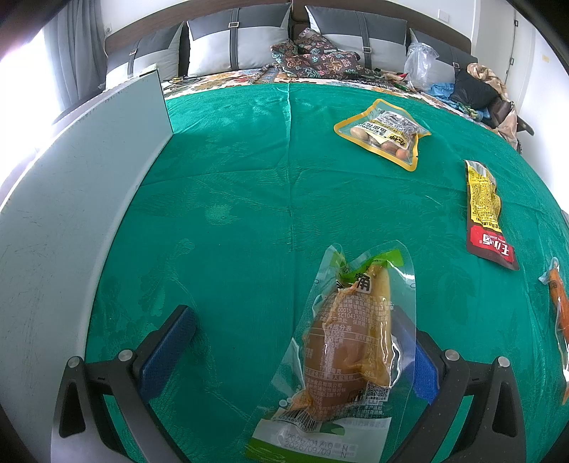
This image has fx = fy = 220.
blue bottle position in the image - blue bottle not visible
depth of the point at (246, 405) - 8.5 cm
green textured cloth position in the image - (230, 185)
